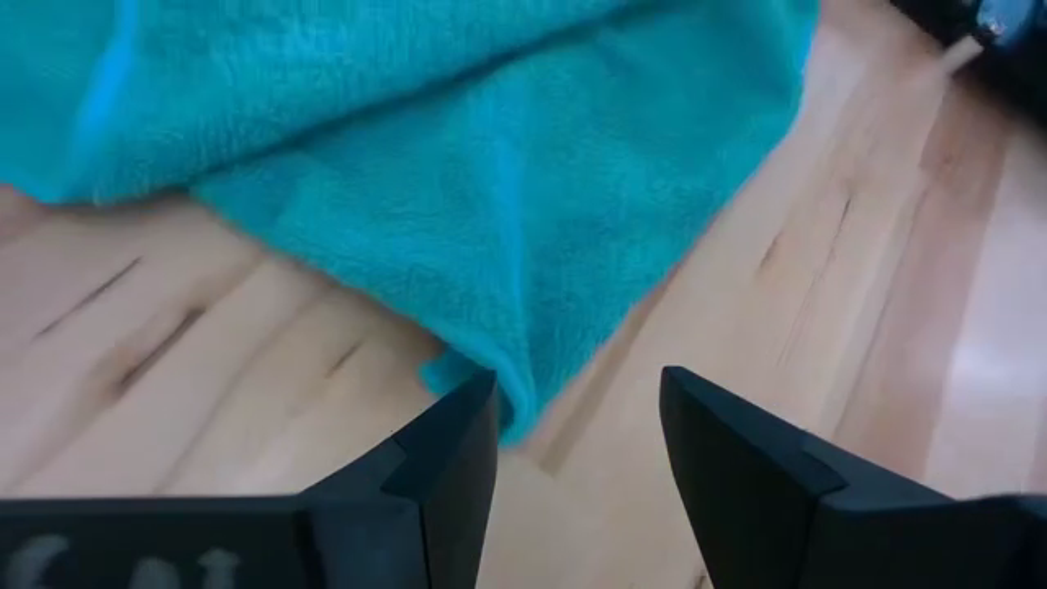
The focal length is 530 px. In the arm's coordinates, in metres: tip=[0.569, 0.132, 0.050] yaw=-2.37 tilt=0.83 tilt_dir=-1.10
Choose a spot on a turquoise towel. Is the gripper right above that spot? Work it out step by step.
Turquoise towel: at (488, 152)
Going straight down, the gripper lands at: (538, 418)
Offset right in the image ≈ -0.016 m
Offset up in the image ≈ 0.074 m
Image right, in the arm's axes = (cos(yaw), sin(yaw)) = (cos(-2.37), sin(-2.37)) = (-0.717, -0.697)
Image up, in the arm's axes = (-sin(yaw), cos(yaw)) = (0.697, -0.717)
Move = offset right × image right + offset up × image up = -0.016 × (-0.717, -0.697) + 0.074 × (0.697, -0.717) = (0.063, -0.042) m
Target = tip + move = (0.569, 0.132) + (0.063, -0.042) = (0.632, 0.090) m
Distance to move = √(0.063² + (-0.042)²) = 0.076 m
Lined up (within 0.02 m)? 0.076 ≥ 0.02, so no
